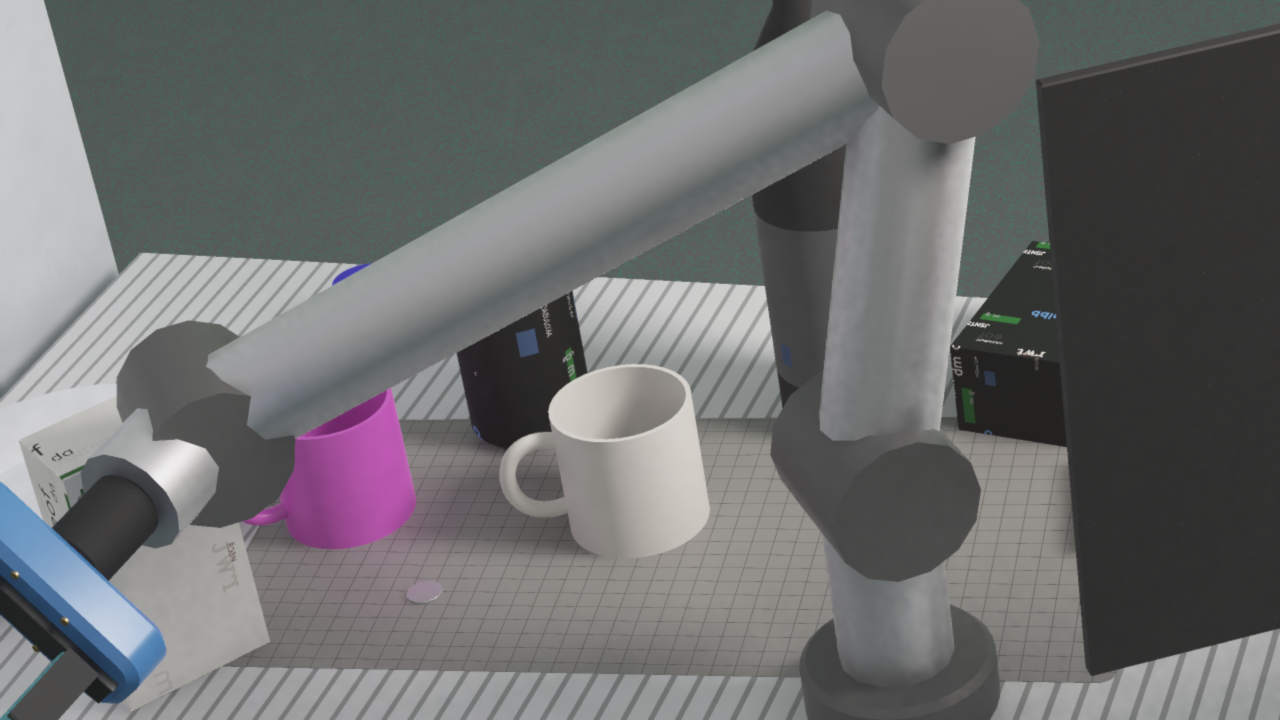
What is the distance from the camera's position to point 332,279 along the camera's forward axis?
2114mm

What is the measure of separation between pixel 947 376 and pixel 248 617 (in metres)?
0.48

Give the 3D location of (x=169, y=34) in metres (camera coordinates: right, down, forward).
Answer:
(-0.667, -0.462, 4.123)

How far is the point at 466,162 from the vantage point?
363.6cm

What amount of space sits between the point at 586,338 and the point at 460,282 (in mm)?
509

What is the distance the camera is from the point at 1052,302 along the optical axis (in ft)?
5.95

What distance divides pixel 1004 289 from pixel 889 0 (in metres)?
0.50

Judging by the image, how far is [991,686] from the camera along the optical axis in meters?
1.56

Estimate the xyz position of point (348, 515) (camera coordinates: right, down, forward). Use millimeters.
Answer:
(-180, 96, 1796)

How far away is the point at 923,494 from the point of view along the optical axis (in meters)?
1.48

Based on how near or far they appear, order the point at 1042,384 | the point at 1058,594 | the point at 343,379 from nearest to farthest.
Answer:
the point at 343,379, the point at 1058,594, the point at 1042,384

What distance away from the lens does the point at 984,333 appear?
5.886 ft

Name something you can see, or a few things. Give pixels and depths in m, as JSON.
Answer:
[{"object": "coin", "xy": [424, 592], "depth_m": 1.751}]

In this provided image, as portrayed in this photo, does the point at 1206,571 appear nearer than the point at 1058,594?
Yes

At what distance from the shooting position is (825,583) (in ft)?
5.58

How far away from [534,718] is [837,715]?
7.27 inches

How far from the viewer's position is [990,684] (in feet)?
5.12

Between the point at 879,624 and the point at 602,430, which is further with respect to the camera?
the point at 602,430
